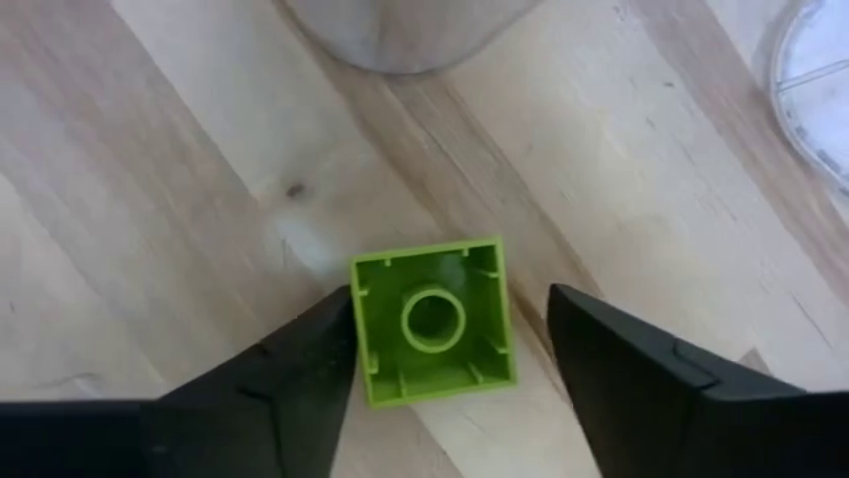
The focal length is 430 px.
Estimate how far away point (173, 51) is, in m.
0.101
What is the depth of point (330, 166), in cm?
10.6
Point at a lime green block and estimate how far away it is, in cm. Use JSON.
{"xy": [429, 291], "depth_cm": 9.4}
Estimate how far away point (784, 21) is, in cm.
12.0
